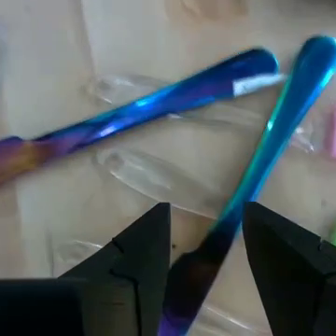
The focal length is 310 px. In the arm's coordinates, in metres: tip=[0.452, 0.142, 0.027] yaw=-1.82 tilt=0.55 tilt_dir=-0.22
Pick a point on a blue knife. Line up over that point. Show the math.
Blue knife: at (261, 159)
Going straight down, the gripper lands at: (209, 220)
Gap right in the picture ≈ 0.026 m
Gap up in the picture ≈ 0.028 m
Picture right, in the arm's axes = (cos(yaw), sin(yaw)) = (cos(-1.82), sin(-1.82)) = (-0.247, -0.969)
Picture up, in the arm's axes = (-sin(yaw), cos(yaw)) = (0.969, -0.247)
Move = gap right × picture right + gap up × picture up = 0.026 × (-0.247, -0.969) + 0.028 × (0.969, -0.247) = (0.021, -0.032) m
Target = tip + move = (0.452, 0.142) + (0.021, -0.032) = (0.473, 0.110) m
Length of the move = √(0.021² + (-0.032)²) = 0.038 m
Already lined up (within 0.02 m)? 0.038 ≥ 0.02, so no
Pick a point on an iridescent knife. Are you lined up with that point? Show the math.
Iridescent knife: at (85, 126)
Going straight down, the gripper lands at: (209, 220)
Gap right in the picture ≈ -0.058 m
Gap up in the picture ≈ 0.043 m
Picture right, in the arm's axes = (cos(yaw), sin(yaw)) = (cos(-1.82), sin(-1.82)) = (-0.247, -0.969)
Picture up, in the arm's axes = (-sin(yaw), cos(yaw)) = (0.969, -0.247)
Move = gap right × picture right + gap up × picture up = -0.058 × (-0.247, -0.969) + 0.043 × (0.969, -0.247) = (0.056, 0.046) m
Target = tip + move = (0.452, 0.142) + (0.056, 0.046) = (0.508, 0.188) m
Length of the move = √(0.056² + 0.046²) = 0.072 m
Lined up (within 0.02 m)? 0.072 ≥ 0.02, so no
